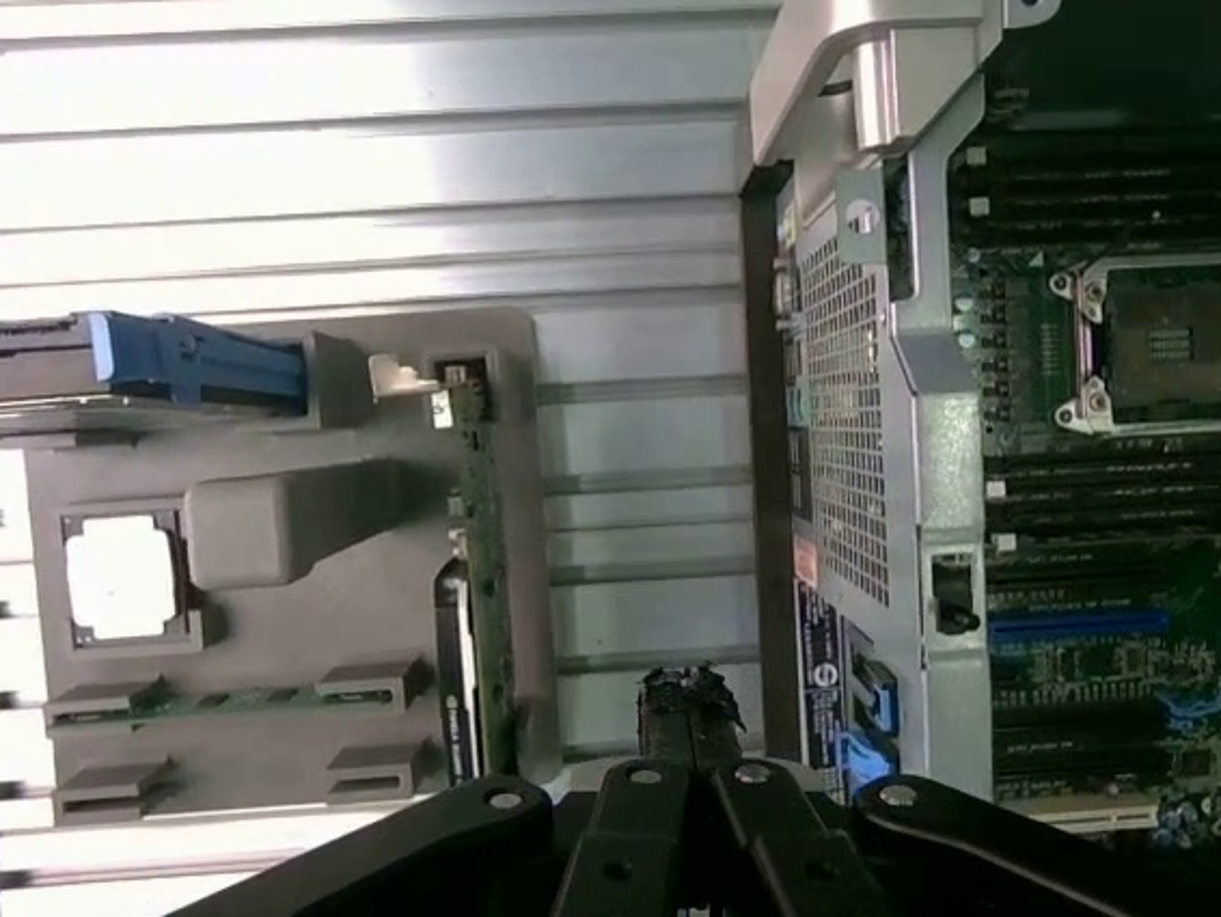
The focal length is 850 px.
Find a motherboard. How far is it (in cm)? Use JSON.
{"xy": [1146, 290], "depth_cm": 35.5}
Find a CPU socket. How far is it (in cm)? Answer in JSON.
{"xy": [1170, 324], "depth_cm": 35.6}
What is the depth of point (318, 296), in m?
0.366
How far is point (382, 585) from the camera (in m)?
0.366
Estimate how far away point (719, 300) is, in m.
0.369
